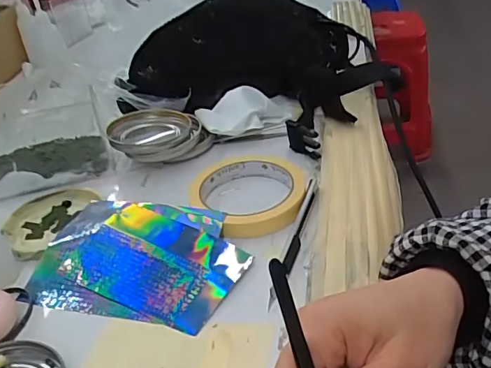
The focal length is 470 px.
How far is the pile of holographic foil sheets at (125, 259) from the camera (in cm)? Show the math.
Opposite edges: (48, 244), (240, 279)
True size ~ 14.4 cm
Size in pixels = sqrt((240 - 48)**2 + (279 - 244)**2) = 195 px
Depth = focal length * true size / size in pixels = 470 * 14.4 / 195 = 34.7 cm
